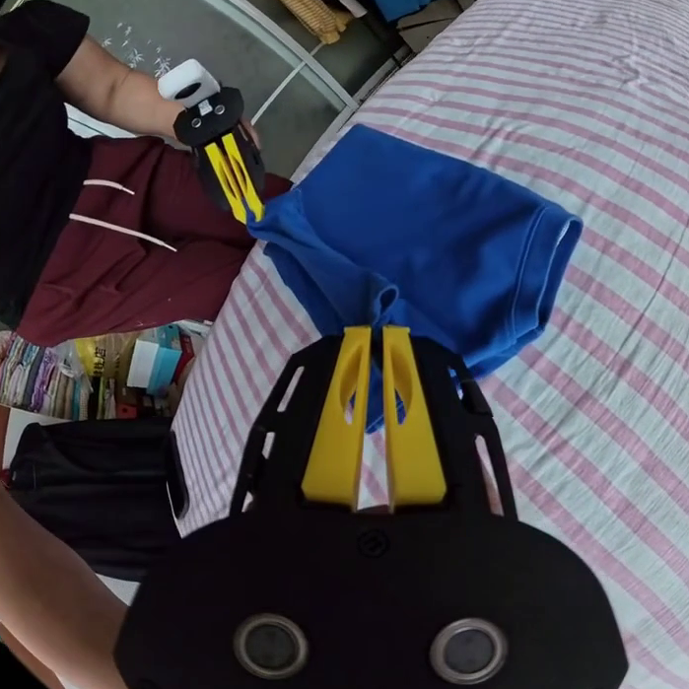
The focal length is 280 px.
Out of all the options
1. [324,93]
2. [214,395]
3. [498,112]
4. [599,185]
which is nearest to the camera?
[599,185]

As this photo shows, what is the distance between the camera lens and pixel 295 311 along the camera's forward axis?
1.764 ft

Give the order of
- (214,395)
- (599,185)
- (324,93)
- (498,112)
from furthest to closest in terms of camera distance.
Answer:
(324,93), (214,395), (498,112), (599,185)

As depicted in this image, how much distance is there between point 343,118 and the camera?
203.4 cm

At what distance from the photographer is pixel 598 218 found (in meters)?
0.219

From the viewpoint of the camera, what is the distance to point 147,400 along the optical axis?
2.114m

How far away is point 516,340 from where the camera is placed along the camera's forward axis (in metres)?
0.258

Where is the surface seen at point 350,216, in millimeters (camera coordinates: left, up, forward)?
(-8, 226, 459)

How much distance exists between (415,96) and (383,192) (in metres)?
0.307

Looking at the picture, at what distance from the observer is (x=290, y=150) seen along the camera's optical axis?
6.844 feet

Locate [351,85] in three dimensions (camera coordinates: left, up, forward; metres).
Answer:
(-0.004, 2.336, 1.839)

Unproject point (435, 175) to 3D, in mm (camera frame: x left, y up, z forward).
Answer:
(-135, 256, 359)

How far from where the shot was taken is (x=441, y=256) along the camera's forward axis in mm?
327

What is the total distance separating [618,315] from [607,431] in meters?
0.124

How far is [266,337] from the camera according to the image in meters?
0.578

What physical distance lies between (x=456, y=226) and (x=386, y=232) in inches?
4.54

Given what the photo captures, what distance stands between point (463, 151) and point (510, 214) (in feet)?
0.631

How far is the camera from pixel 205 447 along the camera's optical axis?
656 mm

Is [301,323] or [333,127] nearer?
[301,323]

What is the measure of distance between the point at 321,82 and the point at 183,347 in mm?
2667

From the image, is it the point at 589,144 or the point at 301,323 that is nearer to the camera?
the point at 589,144

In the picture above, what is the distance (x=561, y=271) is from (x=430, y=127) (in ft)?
1.246
